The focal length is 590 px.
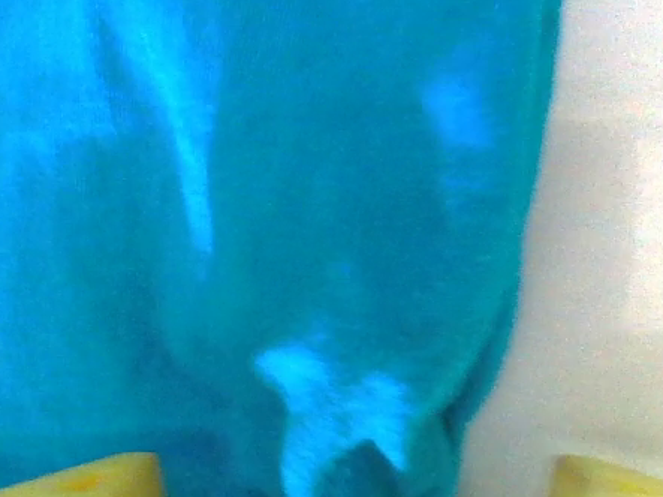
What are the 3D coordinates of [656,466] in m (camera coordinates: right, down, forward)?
(0.055, 0.037, 0.097)

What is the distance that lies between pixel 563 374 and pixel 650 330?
0.053 feet

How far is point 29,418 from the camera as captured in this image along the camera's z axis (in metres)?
0.109

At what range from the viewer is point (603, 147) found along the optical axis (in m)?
0.096

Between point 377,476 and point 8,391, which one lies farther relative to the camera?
point 8,391

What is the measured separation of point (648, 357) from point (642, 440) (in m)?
0.015

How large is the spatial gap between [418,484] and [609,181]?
0.189ft

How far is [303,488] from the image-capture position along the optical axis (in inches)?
3.32

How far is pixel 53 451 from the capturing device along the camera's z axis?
0.356ft

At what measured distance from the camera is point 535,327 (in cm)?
10.2

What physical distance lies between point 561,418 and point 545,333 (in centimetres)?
1.6

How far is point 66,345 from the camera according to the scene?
0.348ft

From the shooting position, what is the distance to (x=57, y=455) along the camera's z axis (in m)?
0.109

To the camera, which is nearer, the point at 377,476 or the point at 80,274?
the point at 377,476

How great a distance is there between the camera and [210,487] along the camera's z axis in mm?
99

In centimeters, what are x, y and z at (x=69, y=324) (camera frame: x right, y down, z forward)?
(-4.7, 1.4, 10.6)
